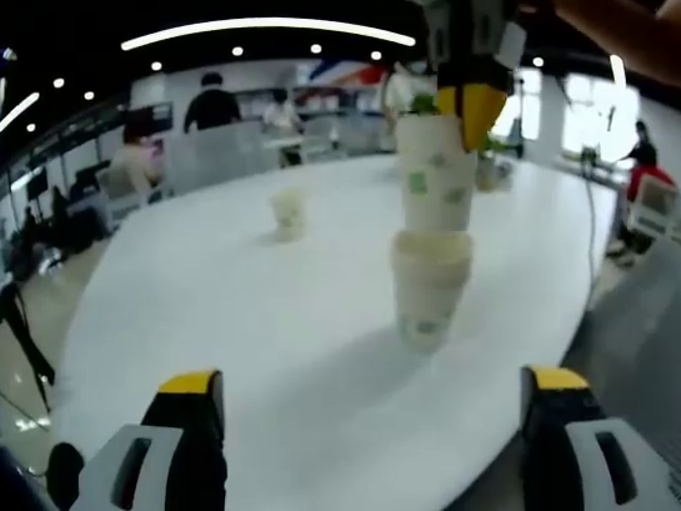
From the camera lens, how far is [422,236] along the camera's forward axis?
19.6 centimetres

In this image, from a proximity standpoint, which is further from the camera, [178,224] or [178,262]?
[178,224]

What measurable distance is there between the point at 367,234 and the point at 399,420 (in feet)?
1.161

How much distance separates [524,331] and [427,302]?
0.145 meters

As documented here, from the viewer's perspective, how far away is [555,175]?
3.842 feet

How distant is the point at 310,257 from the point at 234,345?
0.648ft

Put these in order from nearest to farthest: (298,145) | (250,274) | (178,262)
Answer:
(250,274)
(178,262)
(298,145)

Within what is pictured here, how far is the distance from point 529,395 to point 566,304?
0.301 metres

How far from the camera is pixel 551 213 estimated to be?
1.893ft

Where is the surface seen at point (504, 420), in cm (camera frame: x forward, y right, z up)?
(15.8, 13.2, -13.7)

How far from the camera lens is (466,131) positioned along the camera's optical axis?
14.9 centimetres

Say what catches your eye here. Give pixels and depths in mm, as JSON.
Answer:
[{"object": "white table", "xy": [251, 364], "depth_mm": 240}, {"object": "lone cup", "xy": [289, 214], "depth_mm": 458}]

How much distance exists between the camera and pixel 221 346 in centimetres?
26.0

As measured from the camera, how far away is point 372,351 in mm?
248

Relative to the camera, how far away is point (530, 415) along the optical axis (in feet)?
0.214

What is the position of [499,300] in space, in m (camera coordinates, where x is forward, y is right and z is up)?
(0.294, 0.202, -0.058)

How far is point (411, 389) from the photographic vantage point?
8.04 inches

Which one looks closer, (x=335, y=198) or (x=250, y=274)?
(x=250, y=274)
